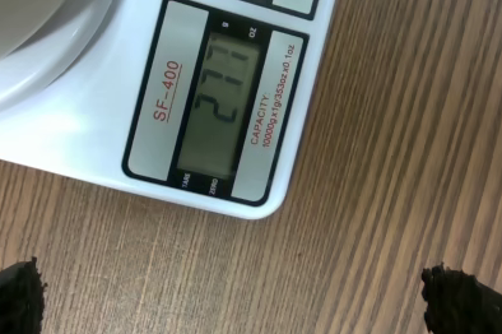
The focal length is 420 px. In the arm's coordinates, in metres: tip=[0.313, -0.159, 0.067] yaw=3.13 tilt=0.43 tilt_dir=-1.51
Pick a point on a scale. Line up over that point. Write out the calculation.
Scale: at (284, 186)
Where the gripper would land: (247, 225)
Gap right in the image ≈ 0.015 m
Gap up in the image ≈ 0.015 m
Image right, in the arm's axes = (cos(yaw), sin(yaw)) = (cos(3.13), sin(3.13)) = (-1.000, 0.012)
Image up, in the arm's axes = (-sin(yaw), cos(yaw)) = (-0.012, -1.000)
Move = gap right · image right + gap up · image up = 0.015 · (-1.000, 0.012) + 0.015 · (-0.012, -1.000) = (-0.015, -0.015) m
Target = tip + move = (0.313, -0.159) + (-0.015, -0.015) = (0.298, -0.174) m
Distance to move = √((-0.015)² + (-0.015)²) = 0.021 m
Lined up already (within 0.02 m)? 0.021 ≥ 0.02, so no
